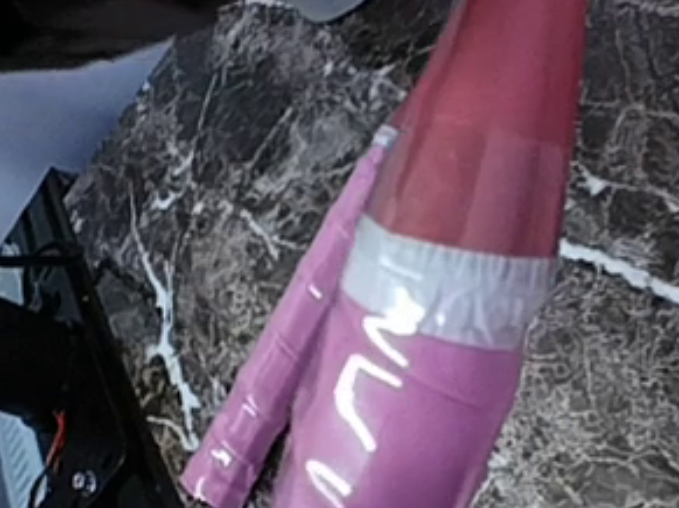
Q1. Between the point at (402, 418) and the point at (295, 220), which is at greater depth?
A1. The point at (295, 220)

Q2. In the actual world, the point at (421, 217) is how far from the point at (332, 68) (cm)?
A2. Approximately 33.4 cm

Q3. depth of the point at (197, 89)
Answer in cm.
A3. Approximately 49.2 cm

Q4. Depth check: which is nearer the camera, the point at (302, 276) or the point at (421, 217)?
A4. The point at (421, 217)

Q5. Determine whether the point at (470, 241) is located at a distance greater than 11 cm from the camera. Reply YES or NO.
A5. NO

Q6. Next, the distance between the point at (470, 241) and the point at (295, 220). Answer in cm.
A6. Approximately 29.6 cm

